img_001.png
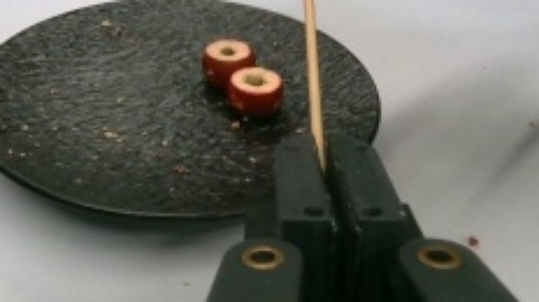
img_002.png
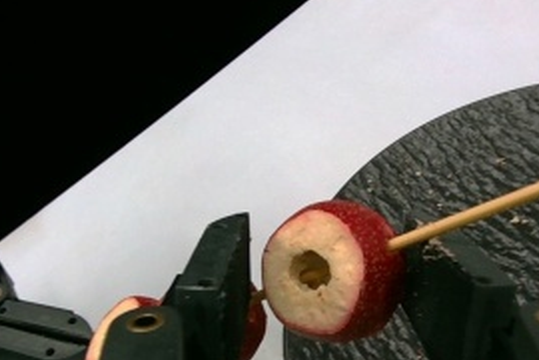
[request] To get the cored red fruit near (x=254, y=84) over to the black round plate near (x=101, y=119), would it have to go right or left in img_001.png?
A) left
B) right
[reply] A)
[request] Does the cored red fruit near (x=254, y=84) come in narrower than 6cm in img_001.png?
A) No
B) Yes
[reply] B)
